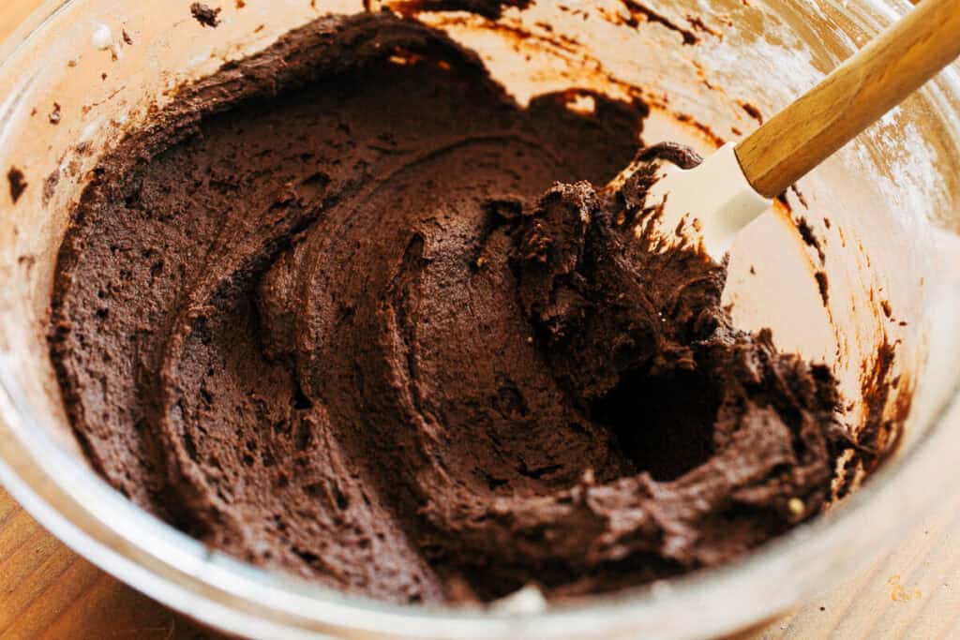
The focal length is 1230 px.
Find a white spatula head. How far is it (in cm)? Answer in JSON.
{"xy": [698, 203], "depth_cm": 32.3}
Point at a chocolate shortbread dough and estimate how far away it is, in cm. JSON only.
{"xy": [418, 336], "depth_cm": 31.6}
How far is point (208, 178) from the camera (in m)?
0.345
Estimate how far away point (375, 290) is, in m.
0.330
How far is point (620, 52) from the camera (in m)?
0.382
